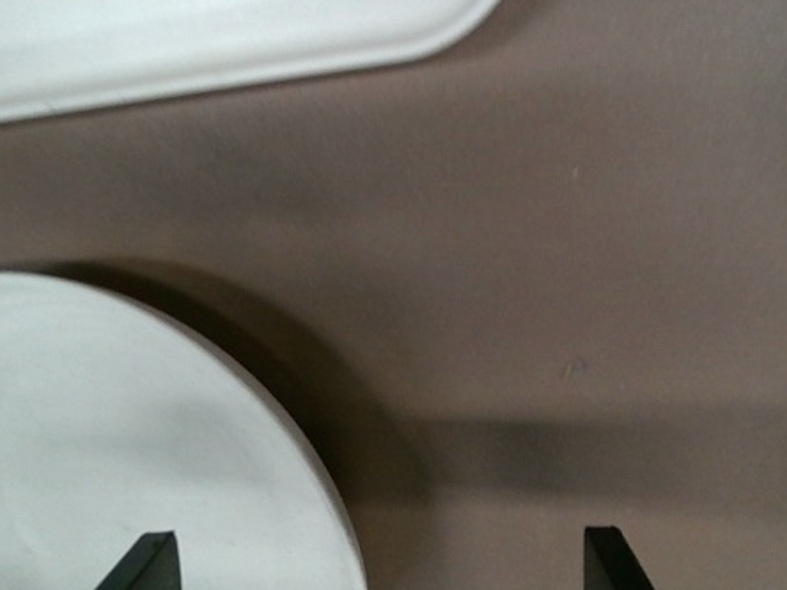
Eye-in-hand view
(1) How big is the gap between the gripper tips and the plate at x=43, y=420?
a: 139 millimetres
b: 89 millimetres
Solution: a
